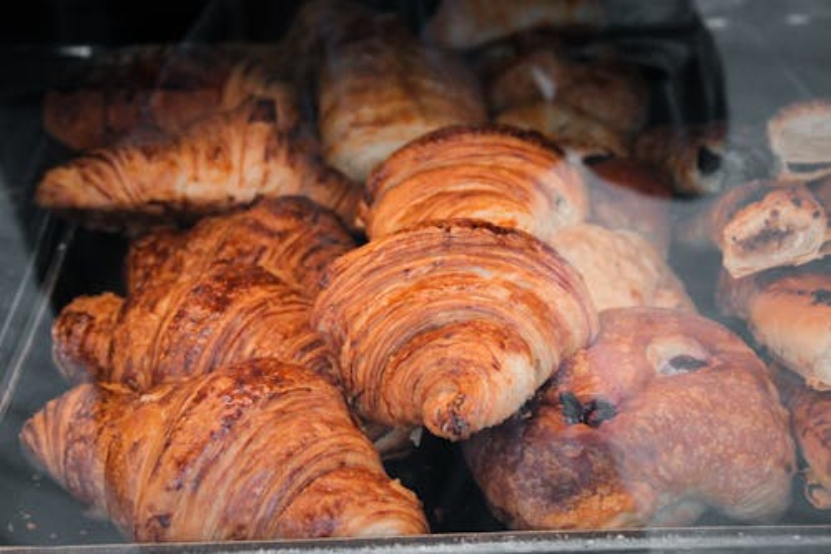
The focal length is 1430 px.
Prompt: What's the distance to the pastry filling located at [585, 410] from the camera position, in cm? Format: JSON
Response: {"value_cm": 54.5}

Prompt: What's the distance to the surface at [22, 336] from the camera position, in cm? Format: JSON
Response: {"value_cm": 64.0}

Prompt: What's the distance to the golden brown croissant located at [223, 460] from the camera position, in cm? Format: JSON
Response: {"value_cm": 50.7}

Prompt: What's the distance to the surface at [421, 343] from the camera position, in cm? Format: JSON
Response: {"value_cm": 51.7}

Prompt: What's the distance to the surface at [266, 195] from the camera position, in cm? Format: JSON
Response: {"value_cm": 70.6}

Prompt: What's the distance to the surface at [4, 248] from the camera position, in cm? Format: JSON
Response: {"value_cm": 67.8}

